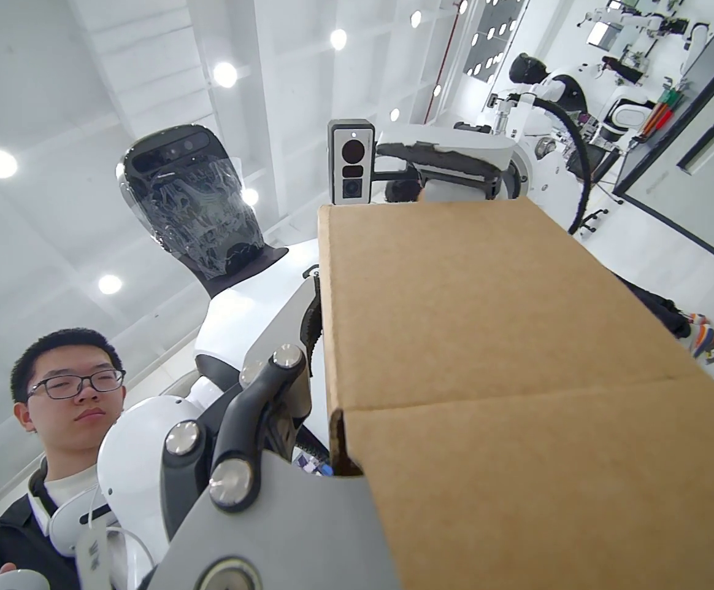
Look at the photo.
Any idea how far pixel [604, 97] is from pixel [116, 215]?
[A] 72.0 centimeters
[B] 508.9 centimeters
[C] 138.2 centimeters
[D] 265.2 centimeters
B
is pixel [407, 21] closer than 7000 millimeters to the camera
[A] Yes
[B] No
A
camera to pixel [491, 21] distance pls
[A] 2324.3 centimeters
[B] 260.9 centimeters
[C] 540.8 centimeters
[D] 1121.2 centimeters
C
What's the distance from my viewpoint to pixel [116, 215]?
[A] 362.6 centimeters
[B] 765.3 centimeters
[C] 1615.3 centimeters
A
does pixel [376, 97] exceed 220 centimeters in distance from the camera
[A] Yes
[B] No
A
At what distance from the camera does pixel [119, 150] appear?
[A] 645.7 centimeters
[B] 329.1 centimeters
B
